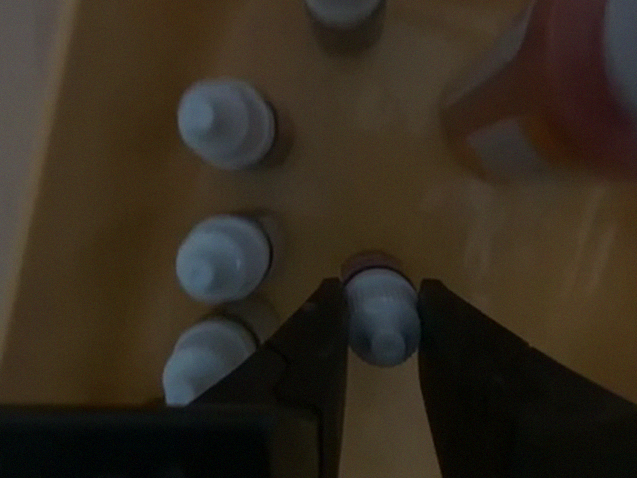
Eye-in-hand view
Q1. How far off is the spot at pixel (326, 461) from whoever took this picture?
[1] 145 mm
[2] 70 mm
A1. [2]

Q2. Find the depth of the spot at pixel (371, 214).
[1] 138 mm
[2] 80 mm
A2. [1]

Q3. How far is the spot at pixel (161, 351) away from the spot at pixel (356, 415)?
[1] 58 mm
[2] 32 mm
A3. [1]

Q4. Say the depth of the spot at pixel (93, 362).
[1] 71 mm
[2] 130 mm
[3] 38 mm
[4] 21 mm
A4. [2]

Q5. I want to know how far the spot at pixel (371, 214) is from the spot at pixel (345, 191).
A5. 10 mm

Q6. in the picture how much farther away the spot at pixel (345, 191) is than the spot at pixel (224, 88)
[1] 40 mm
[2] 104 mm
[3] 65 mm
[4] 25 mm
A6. [1]

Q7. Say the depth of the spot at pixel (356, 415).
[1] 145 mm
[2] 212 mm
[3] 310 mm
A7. [1]

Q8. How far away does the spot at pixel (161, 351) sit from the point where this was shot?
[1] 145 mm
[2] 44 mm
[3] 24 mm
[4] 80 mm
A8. [1]

